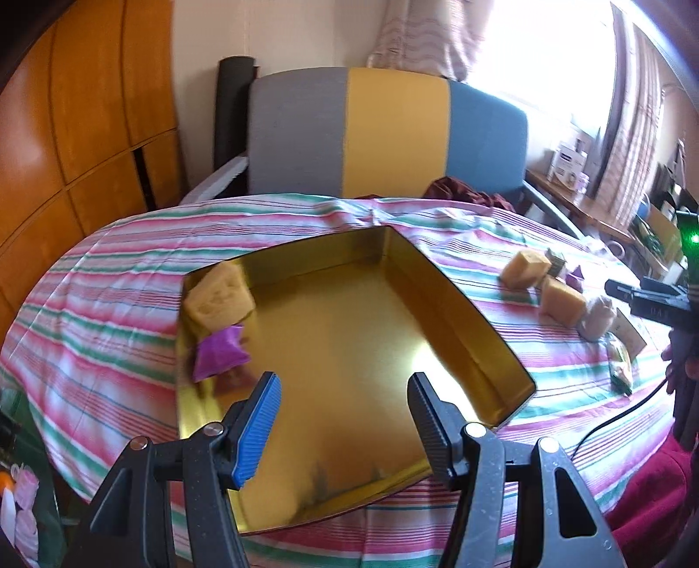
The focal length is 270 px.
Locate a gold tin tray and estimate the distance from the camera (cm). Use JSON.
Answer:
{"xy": [459, 315], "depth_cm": 26.1}

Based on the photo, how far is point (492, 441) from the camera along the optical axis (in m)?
0.06

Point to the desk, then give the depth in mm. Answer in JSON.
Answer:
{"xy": [131, 280], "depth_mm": 349}

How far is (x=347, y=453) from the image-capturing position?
0.20 meters

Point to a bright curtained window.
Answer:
(546,57)

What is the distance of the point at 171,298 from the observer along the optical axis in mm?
322

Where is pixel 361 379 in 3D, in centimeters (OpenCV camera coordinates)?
(1.7, 7.1, 24.7)

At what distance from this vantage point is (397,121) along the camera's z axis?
780 millimetres

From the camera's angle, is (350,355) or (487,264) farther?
(487,264)

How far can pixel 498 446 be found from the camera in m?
0.06

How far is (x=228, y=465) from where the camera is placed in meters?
0.06

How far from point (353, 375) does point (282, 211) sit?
14.06 inches

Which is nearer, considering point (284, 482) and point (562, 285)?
point (284, 482)

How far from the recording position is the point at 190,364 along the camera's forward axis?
21.9 cm

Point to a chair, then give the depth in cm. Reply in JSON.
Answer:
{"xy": [393, 131], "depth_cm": 80.2}

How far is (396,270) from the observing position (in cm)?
35.2

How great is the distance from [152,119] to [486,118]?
141.2 cm

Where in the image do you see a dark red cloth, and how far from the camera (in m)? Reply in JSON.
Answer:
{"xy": [472, 195], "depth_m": 0.653}

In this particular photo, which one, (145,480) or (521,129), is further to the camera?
(521,129)

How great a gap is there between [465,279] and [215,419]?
1.175 ft

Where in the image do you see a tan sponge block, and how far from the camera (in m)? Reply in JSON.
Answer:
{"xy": [219, 297], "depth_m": 0.258}

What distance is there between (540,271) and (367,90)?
2.790 feet

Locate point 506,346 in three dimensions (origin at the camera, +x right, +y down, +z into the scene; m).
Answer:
(0.145, 0.037, 0.206)
